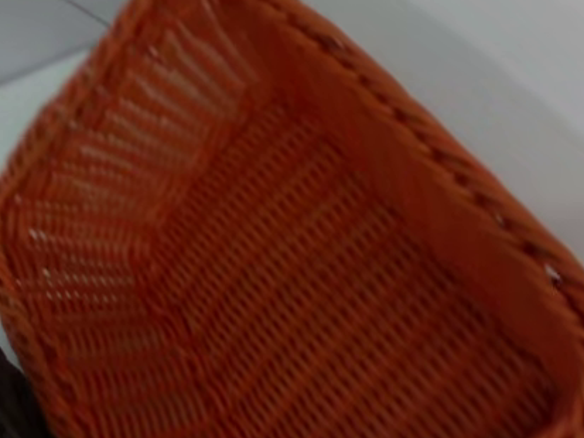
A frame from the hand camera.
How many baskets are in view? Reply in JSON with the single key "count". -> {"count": 1}
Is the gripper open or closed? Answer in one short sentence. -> I can't tell from this photo whether the gripper is open or closed.
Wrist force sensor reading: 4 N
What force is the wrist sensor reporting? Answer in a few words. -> 4 N
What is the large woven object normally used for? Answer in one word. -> Storage
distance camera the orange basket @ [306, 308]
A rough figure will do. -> 16 inches
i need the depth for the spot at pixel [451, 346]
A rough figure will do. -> 14 inches
